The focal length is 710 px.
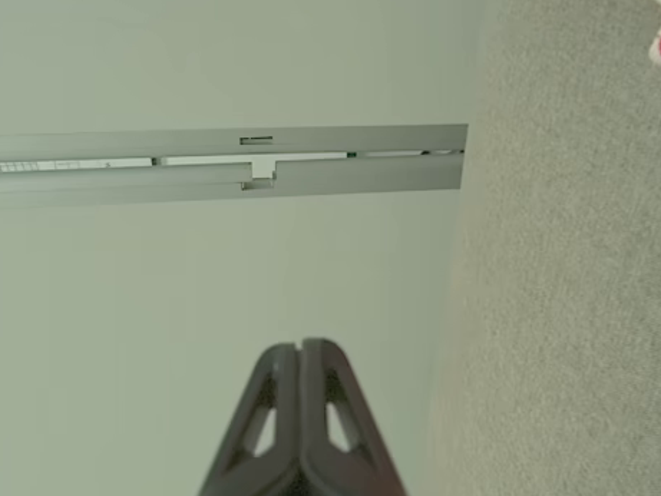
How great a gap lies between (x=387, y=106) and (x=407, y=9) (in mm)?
95

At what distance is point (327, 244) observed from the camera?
0.80 m

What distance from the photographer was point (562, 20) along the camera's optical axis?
0.29m

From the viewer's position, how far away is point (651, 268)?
23.0cm

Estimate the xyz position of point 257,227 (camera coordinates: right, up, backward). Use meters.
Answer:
(-0.077, 0.022, -0.761)

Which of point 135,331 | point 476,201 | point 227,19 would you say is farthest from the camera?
point 135,331

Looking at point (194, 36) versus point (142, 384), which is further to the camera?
point (142, 384)

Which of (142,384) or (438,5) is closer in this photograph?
(438,5)

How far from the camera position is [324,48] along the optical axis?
705 mm

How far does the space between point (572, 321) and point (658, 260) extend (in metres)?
0.06

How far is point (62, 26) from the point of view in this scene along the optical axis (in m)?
0.65

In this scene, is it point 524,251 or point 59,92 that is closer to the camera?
point 524,251

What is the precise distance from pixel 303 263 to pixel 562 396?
53.1cm

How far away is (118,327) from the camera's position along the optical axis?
800 mm

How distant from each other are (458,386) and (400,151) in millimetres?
379

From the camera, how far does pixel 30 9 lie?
0.64 metres

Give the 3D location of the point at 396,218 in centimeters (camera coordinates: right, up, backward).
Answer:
(7.4, 3.2, -80.1)

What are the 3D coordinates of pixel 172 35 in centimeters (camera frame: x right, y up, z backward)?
(-14.8, 20.0, -67.3)

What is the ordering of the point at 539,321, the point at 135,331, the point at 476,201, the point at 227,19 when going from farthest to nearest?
the point at 135,331 > the point at 227,19 > the point at 476,201 > the point at 539,321

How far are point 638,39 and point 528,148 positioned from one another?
9.1 cm

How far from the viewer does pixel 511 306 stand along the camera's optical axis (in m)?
0.34

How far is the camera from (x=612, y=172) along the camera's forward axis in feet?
0.83

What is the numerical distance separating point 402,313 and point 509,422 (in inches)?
20.43
